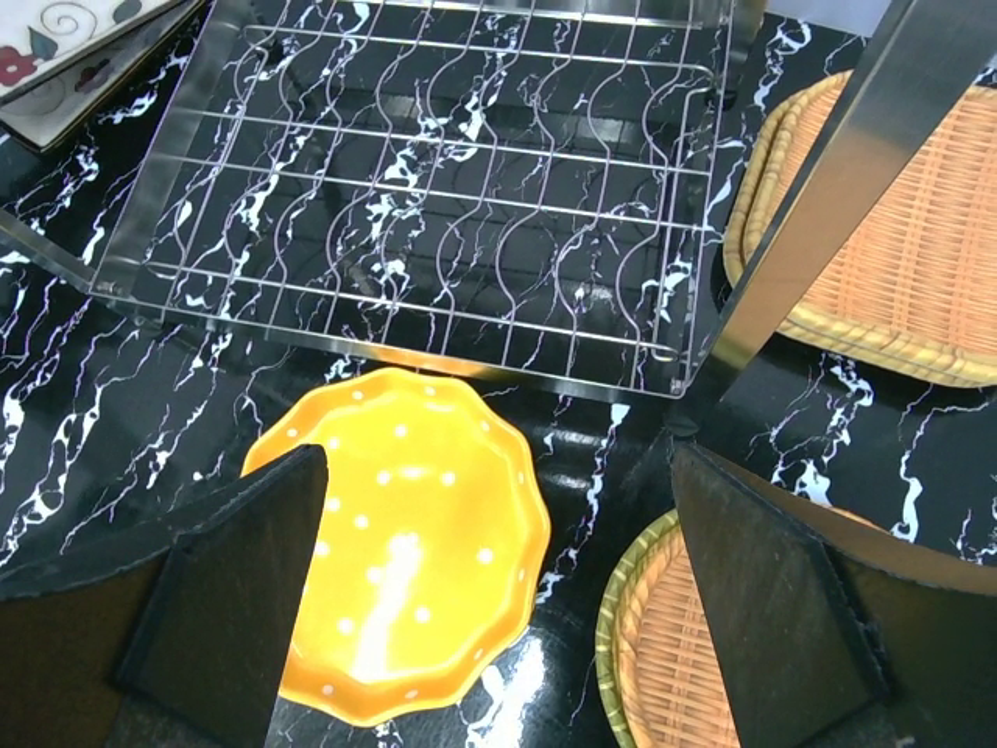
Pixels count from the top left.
Prompt: gripper close to the tan woven plate near (673, 655): should it move right or left to line up?
(A) left
(B) right
Response: (B) right

Prompt: In comparison with the tan woven plate near (673, 655), is the orange scalloped plate near (405, 546) positioned left or right in the photo?
(A) right
(B) left
Response: (B) left

Prompt: Would advancing the gripper 40mm along its pointing direction leave the fingertips short of the point level with the orange scalloped plate near (405, 546)?
(A) Yes
(B) No
Response: (A) Yes

